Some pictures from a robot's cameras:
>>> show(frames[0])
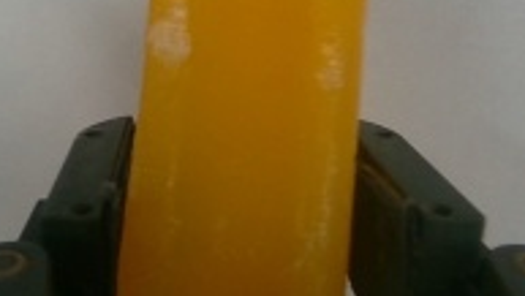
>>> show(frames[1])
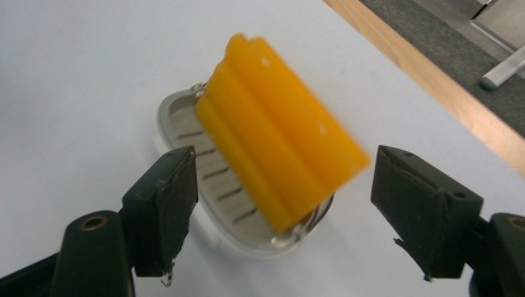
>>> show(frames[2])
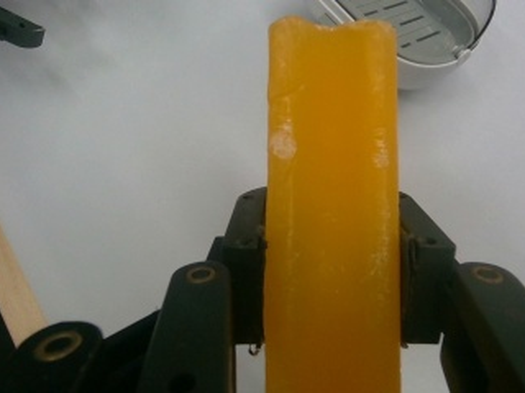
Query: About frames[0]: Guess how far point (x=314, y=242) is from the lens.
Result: Around 81 mm.
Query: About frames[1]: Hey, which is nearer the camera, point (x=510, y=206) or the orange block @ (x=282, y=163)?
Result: The orange block @ (x=282, y=163) is the nearer one.
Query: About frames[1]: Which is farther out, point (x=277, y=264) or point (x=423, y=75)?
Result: That's point (x=423, y=75).
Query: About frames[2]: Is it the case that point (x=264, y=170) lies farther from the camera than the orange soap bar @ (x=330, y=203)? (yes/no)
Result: yes
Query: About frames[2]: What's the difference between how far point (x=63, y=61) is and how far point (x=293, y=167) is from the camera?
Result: 204 mm farther.
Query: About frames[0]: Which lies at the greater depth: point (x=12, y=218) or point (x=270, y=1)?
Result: Point (x=12, y=218) is deeper.
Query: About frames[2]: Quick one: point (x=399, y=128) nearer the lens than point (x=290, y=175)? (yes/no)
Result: no
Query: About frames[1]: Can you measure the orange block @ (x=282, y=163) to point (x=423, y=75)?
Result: Just about 235 mm.
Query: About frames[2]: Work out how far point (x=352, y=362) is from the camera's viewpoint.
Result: Roughly 77 mm from the viewpoint.
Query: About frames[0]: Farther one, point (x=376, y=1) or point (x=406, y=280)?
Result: That's point (x=376, y=1).
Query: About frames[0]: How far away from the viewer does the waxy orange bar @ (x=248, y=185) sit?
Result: Roughly 80 mm from the viewpoint.
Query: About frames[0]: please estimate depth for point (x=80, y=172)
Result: Around 84 mm.
